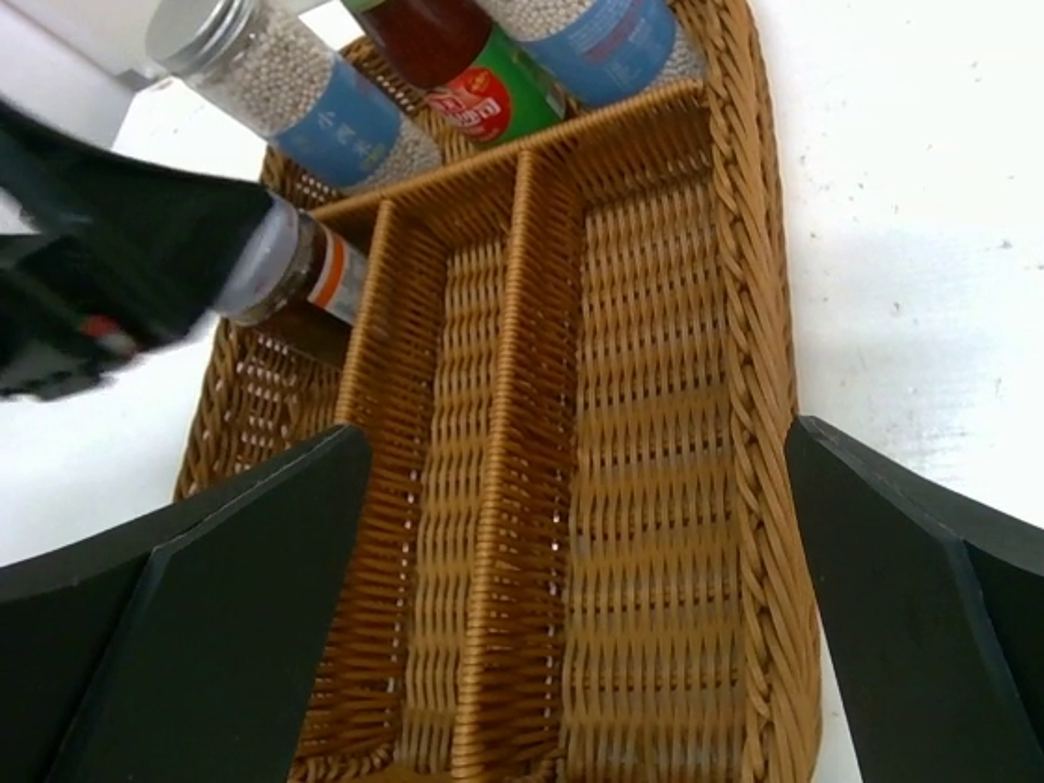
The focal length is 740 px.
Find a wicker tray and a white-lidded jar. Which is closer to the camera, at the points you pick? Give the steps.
Wicker tray: at (578, 597), depth ~ 28.3 cm
White-lidded jar: at (217, 32), depth ~ 31.5 cm
Comparison: 28.3 < 31.5
Closer: wicker tray
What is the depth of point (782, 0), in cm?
36.8
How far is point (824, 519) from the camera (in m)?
0.123
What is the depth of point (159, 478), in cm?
46.7
